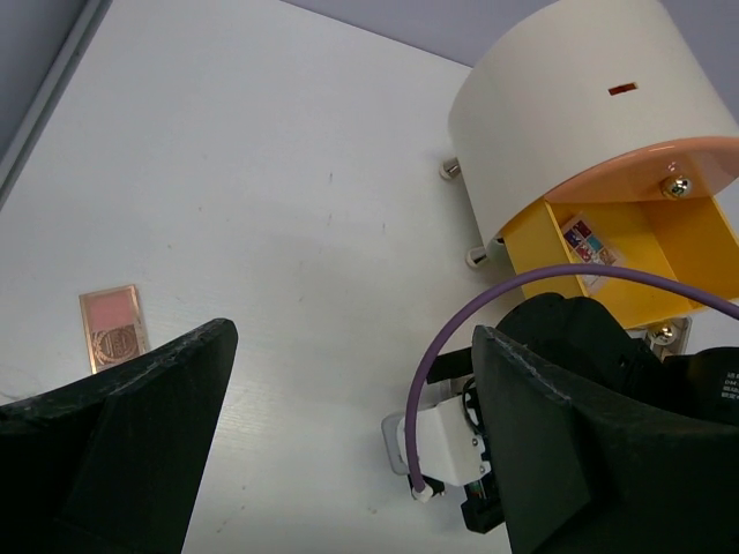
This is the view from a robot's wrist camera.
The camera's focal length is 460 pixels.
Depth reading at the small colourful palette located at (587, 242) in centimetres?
46.8 cm.

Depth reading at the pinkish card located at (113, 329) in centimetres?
40.1 cm.

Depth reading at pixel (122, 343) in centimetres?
39.9 cm.

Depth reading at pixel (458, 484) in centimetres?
30.3 cm.

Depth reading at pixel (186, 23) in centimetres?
55.4 cm.

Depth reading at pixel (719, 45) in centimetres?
61.1 cm.

